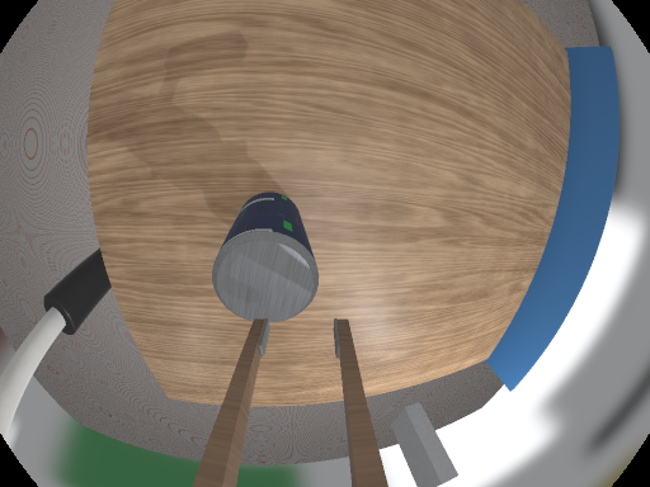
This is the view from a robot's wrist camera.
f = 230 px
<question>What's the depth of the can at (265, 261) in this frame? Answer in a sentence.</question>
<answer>From the lens, the can at (265, 261) is about 12.7 centimetres away.</answer>
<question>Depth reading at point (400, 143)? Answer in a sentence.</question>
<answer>Point (400, 143) has a depth from the camera of 23.4 centimetres.</answer>
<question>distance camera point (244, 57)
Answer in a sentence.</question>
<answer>The range from the camera to point (244, 57) is 16.8 centimetres.</answer>
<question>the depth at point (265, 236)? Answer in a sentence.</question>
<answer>Point (265, 236) lies at roughly 12.3 centimetres from the camera.</answer>
